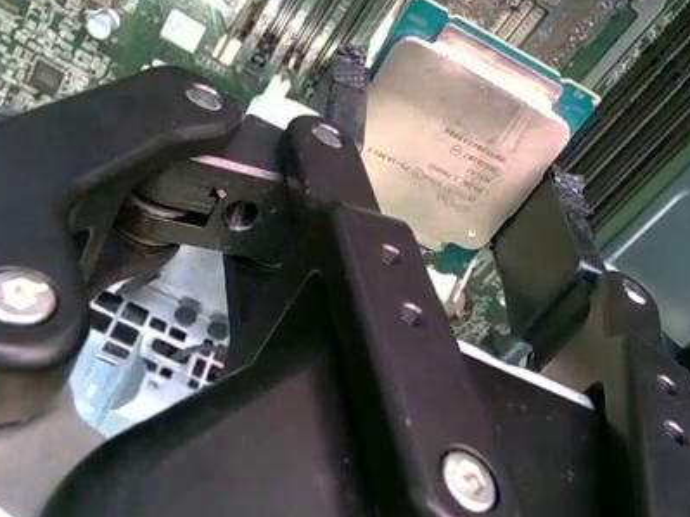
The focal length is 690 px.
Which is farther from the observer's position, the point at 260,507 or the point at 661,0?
the point at 661,0

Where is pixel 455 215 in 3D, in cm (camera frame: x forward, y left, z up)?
(15.2, -2.5, 1.0)

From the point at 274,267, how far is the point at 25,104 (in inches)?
7.80

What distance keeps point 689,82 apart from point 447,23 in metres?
0.137

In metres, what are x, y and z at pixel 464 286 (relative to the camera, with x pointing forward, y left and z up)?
(0.295, -0.052, -0.012)

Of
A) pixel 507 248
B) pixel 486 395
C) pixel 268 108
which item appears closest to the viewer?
pixel 486 395

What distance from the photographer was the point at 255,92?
254mm

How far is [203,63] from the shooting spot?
248 mm

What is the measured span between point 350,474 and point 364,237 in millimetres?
30

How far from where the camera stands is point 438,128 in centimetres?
13.9

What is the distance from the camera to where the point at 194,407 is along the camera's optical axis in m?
0.066

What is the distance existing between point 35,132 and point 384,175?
7.8cm

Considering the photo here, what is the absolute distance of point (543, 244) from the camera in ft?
0.451

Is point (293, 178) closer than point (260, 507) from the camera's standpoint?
No

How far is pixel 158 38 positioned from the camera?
0.800 feet

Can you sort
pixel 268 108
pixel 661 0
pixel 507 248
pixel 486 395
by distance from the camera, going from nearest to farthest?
1. pixel 486 395
2. pixel 268 108
3. pixel 507 248
4. pixel 661 0

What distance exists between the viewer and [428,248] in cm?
16.1

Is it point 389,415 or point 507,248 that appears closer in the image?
point 389,415

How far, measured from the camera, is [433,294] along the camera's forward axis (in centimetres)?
8.3

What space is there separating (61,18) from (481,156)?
176 millimetres

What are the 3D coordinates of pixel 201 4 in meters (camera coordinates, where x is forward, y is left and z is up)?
(0.234, 0.050, 0.088)

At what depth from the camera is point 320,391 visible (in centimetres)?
7.3

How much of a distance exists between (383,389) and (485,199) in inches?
3.52
